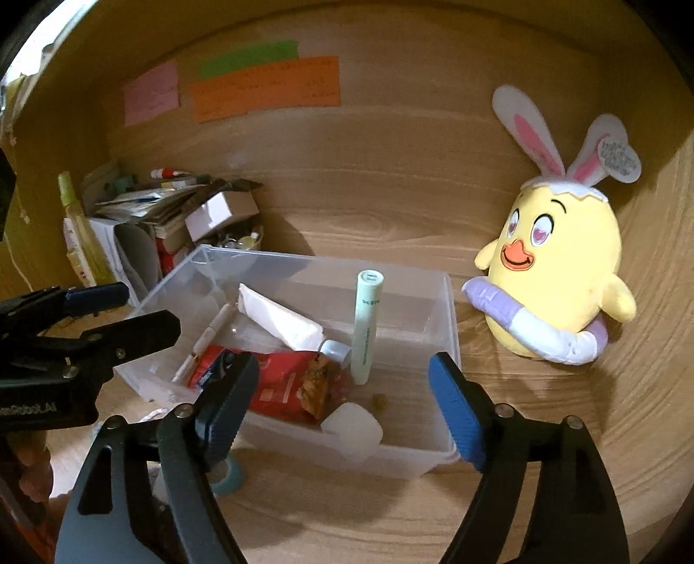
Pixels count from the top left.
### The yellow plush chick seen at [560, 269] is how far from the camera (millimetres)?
That's 158 mm.

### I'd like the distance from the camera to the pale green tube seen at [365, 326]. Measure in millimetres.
Looks like 173 mm.

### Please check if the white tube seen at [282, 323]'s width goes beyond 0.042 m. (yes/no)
No.

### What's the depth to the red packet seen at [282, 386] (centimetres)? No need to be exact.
Around 19 cm.

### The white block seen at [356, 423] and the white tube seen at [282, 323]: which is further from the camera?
That would be the white tube.

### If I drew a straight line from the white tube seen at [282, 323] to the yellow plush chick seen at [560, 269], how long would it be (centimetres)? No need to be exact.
My estimate is 25 cm.

